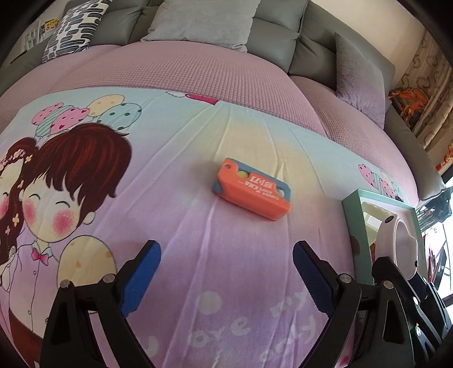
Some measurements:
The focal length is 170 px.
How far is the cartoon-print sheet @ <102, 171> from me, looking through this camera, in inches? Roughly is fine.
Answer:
I'd say 5 in.
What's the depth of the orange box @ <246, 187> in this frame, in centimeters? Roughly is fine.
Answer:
Around 14 cm.
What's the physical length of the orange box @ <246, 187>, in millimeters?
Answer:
around 68 mm
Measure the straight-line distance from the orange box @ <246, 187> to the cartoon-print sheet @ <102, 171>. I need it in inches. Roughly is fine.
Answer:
It's about 5 in.
